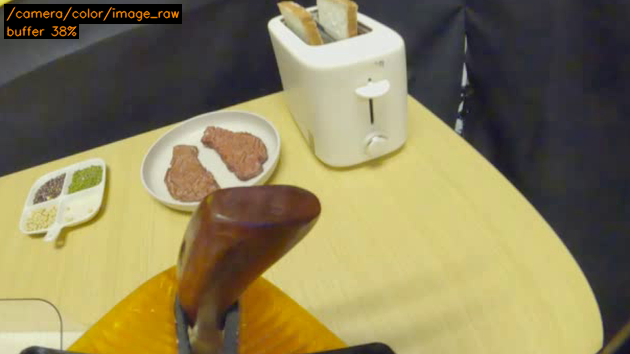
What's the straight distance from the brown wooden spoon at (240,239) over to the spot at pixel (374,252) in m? 0.269
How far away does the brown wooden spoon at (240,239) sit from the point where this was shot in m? 0.078
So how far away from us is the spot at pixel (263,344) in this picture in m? 0.092
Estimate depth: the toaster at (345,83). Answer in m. 0.321
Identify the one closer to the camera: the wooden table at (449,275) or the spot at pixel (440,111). wooden table at (449,275)
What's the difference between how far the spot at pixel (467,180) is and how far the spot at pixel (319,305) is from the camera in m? 0.088
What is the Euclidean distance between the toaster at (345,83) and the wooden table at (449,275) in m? 0.235
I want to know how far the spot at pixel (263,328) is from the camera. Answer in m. 0.101
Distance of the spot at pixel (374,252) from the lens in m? 0.326
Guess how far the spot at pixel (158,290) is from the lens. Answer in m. 0.115
